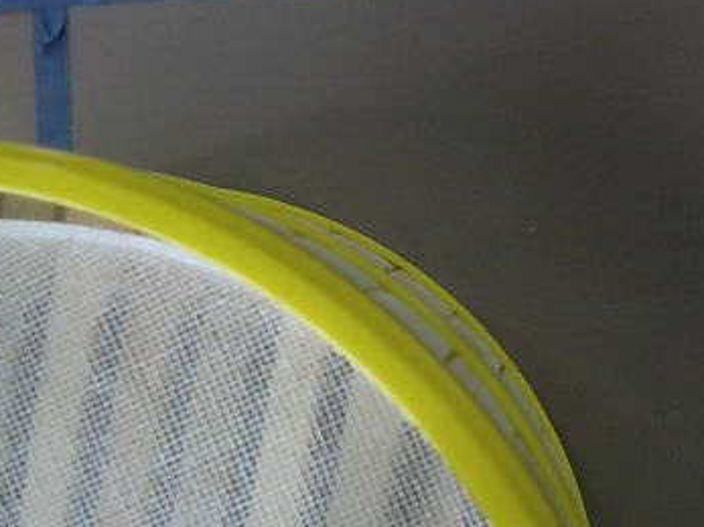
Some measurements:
Of the surface at (96, 450) and the surface at (607, 63), the one sitting further away is the surface at (607, 63).
Of the surface at (240, 402) and the surface at (475, 487), the one sitting further away is the surface at (240, 402).
Relative to the camera, the surface at (599, 244) sits at a depth of 9 inches.
Looking through the camera, the surface at (378, 51) is about 10 inches away.
The surface at (386, 59) lies at roughly 10 inches from the camera.
The real-world distance between the surface at (607, 63) and the surface at (475, 487) is approximately 6 inches.
